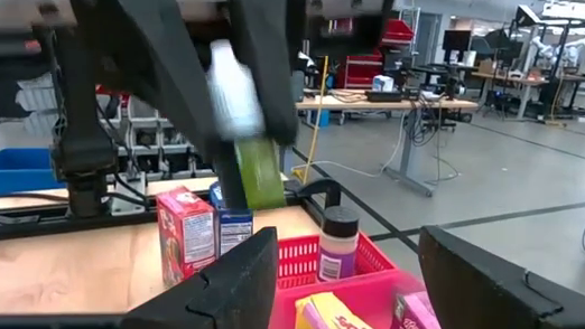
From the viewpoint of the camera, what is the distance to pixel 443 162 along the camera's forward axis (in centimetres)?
376.8

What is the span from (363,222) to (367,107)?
2.537 feet

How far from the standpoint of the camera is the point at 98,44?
131 mm

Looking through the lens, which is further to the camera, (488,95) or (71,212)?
(488,95)

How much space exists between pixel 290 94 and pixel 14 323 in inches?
3.29

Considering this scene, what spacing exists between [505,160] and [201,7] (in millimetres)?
4477

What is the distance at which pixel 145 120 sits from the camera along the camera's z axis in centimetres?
209.0

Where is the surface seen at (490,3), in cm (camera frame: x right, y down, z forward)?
(294.1, -239.0, 527.6)

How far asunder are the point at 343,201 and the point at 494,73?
4411mm

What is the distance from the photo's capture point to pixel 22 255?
519mm

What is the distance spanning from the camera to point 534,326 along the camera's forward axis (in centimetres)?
5.6

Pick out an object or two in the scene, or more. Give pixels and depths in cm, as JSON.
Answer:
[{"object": "white-capped green bottle", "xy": [245, 132], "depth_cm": 9.9}]

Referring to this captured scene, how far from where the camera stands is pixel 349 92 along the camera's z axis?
108.39 inches

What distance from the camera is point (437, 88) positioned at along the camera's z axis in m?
3.08

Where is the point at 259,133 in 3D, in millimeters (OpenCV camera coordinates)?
(-9, -8, 100)

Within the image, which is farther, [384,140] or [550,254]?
[384,140]

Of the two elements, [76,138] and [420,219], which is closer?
[76,138]

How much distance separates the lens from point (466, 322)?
76mm
